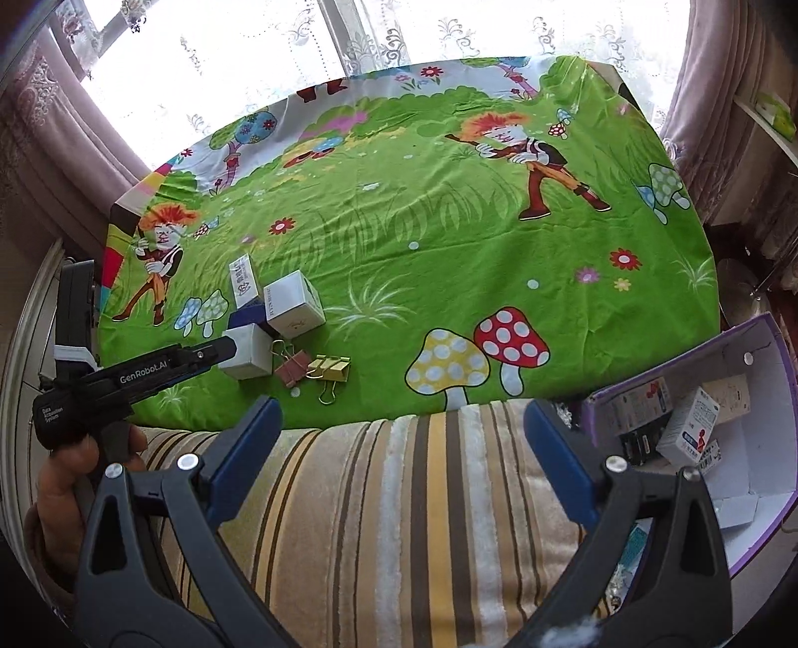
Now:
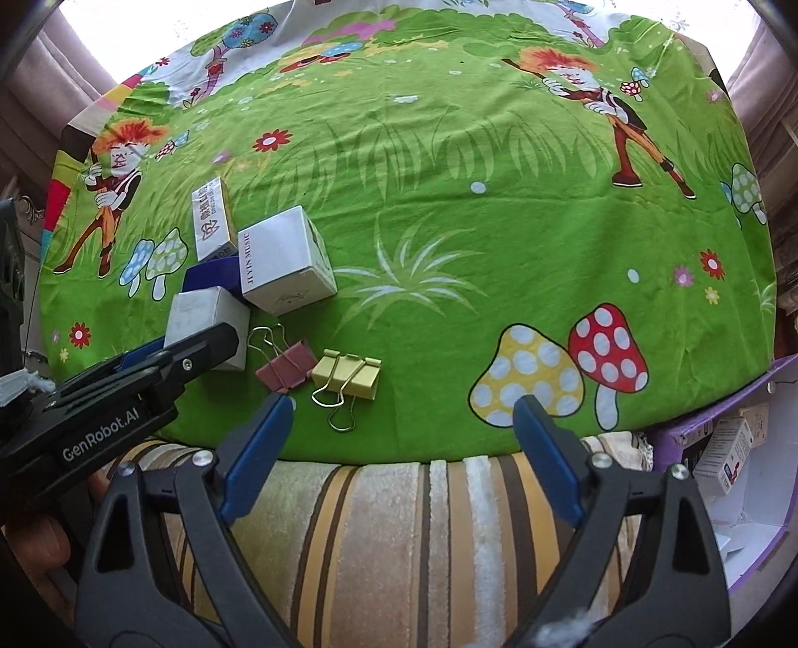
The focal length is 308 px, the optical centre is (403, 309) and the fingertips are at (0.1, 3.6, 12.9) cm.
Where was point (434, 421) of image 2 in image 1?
[384, 393]
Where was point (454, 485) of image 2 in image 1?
[380, 441]
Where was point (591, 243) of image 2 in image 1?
[492, 268]
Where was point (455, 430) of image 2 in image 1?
[396, 398]
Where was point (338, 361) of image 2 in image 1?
[324, 361]
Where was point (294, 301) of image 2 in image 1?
[299, 327]
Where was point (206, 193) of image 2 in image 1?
[239, 264]
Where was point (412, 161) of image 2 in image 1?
[372, 233]
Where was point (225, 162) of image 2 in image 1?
[250, 242]
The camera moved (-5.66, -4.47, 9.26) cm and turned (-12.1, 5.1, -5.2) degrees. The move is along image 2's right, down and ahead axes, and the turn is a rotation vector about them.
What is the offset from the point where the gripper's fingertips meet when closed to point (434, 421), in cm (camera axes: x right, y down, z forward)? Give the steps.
In image 1: (384, 393)
Lens distortion: small
Without the rotation = (384, 393) rotated by (12.1, -5.1, 5.2) degrees = (353, 323)
Disparity in y = 323 - 421 = -98 px
Pixels from centre = 323 - 309 = 14 px
Depth = (focal length * move down - pixels from centre * move ahead) / disparity = (308 * (-4.47) - 14 * 9.26) / (-98) = (-1376.76 - 129.64) / (-98) = -1506.4 / (-98) = 15.4 cm
Right of the camera ~ 1.6 cm
Down from the camera ~ 5.9 cm
Offset = (right, down, depth) - fingertips = (1.6, 5.9, 15.4) - (0.1, 3.6, 12.9) = (1.5, 2.3, 2.5) cm
Would closing now pinch that exact spot? no
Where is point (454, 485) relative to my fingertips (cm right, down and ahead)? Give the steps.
In image 1: (380, 441)
Lens distortion: too large to triangulate
Estimated depth ~ 11.8 cm
Right of the camera ~ 2.2 cm
Down from the camera ~ 7.7 cm
Offset = (right, down, depth) - fingertips = (2.2, 7.7, 11.8) - (0.1, 3.6, 12.9) = (2.1, 4.1, -1.1) cm
Would closing now pinch that exact spot? no
